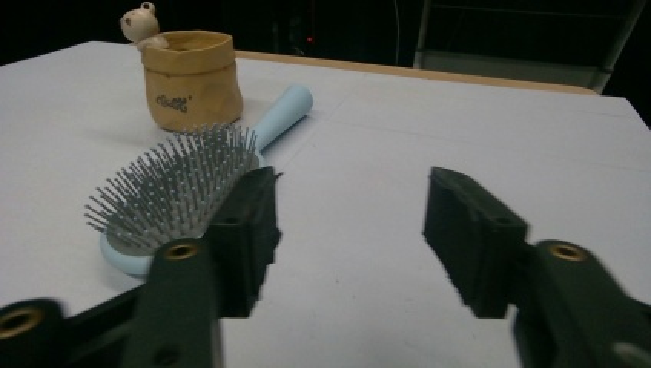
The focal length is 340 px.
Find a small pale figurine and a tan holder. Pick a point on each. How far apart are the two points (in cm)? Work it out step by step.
Small pale figurine: at (138, 23), depth ≈ 25.7 cm
Tan holder: at (191, 69), depth ≈ 26.5 cm
Gap across the image ≈ 5.0 cm
Depth gap = 26.5 - 25.7 = 0.8 cm
Distance = √(gap across the image² + depth gap²) = √(5.0² + 0.8²) = 5.1 cm
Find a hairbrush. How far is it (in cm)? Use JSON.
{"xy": [154, 207], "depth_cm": 16.5}
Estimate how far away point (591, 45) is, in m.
1.311
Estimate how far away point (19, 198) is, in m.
0.234
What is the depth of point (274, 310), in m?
0.160
